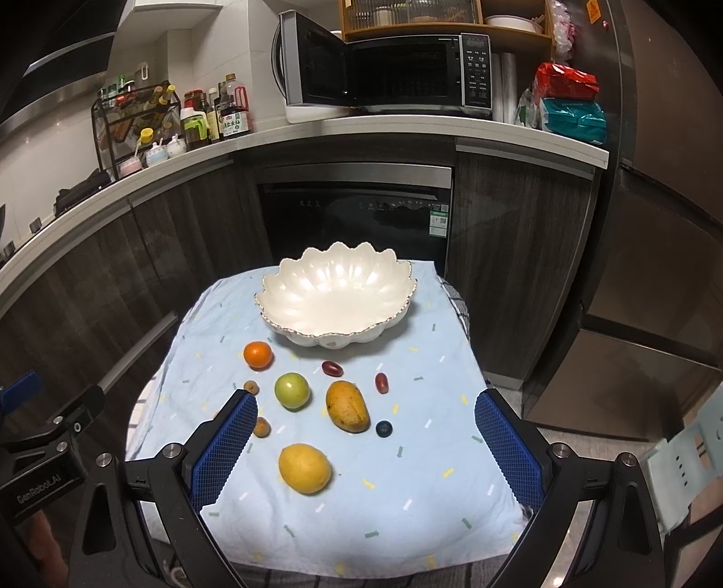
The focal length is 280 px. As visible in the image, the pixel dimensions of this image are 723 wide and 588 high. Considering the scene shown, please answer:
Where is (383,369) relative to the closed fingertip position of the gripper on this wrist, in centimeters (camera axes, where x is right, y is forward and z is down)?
(2.6, 28.0, 4.9)

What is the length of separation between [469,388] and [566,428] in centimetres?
67.9

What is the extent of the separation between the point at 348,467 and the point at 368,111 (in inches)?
36.53

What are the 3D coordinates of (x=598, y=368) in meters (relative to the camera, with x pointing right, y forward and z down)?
(0.591, 0.514, 0.143)

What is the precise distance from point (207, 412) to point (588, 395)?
89.8 centimetres

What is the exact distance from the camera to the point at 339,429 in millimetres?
337

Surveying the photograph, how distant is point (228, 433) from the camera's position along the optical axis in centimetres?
8.1

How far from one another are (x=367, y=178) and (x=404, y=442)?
57.5cm

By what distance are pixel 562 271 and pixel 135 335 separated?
1.081 meters

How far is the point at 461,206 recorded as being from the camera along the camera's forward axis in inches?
22.63

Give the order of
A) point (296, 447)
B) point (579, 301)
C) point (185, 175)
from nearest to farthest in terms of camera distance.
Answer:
point (296, 447) < point (579, 301) < point (185, 175)

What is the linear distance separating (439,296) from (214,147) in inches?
27.96

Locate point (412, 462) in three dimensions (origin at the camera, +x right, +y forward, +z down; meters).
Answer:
(0.056, 0.292, 0.178)

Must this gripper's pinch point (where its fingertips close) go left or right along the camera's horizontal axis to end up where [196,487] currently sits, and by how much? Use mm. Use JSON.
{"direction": "left", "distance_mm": 49}

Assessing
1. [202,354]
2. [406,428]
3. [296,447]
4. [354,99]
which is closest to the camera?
[296,447]

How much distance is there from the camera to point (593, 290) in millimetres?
447

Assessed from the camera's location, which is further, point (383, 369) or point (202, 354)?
point (202, 354)

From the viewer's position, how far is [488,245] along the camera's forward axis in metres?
0.603

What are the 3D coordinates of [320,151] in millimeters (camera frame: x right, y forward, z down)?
(-113, 620, -407)

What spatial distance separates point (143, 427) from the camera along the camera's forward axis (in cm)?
31.6

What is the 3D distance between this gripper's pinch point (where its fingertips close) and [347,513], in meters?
0.219

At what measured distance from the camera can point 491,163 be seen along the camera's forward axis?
483 millimetres

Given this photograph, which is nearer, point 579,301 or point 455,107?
point 579,301

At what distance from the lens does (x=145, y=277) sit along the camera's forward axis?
21.28 inches

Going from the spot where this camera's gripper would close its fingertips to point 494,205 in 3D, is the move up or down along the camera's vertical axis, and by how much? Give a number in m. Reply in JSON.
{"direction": "up", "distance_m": 0.271}

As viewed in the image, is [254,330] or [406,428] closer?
[406,428]

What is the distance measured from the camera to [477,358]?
835 millimetres
